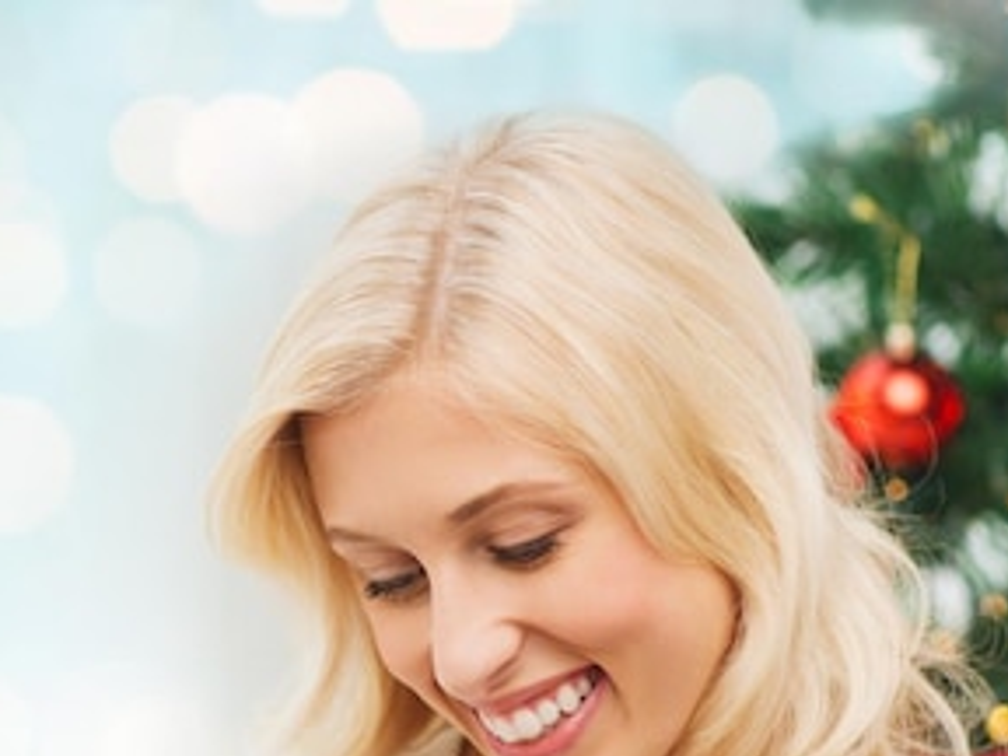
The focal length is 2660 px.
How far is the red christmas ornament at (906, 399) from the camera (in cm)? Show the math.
Edges: (854, 362), (938, 453)
True size ≈ 10.6 cm
Size in pixels = √((938 - 854)² + (453 - 362)²) = 124 px
Depth = focal length · true size / size in pixels = 2660 · 10.6 / 124 = 227.4 cm
